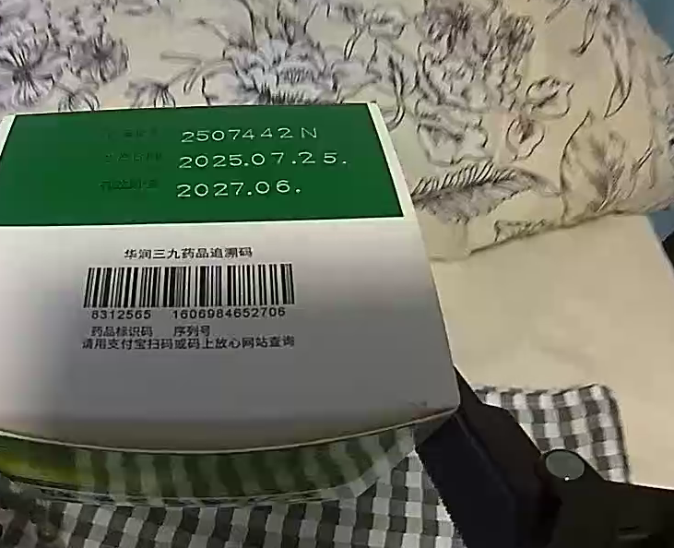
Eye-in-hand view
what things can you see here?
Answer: a medicine box with a barcode, some floral bedding, a checkered cloth, a pale sheet and part of a black gripper.
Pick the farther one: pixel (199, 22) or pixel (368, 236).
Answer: Pixel (199, 22)
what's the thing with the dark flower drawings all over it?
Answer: it's a cream floral piece of bedding, like a pillow or quilt.
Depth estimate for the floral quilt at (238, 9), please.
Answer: 0.452 m
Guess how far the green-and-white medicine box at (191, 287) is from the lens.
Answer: 0.095 m
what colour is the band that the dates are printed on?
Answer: dark green
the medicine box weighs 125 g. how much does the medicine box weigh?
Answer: 125 g
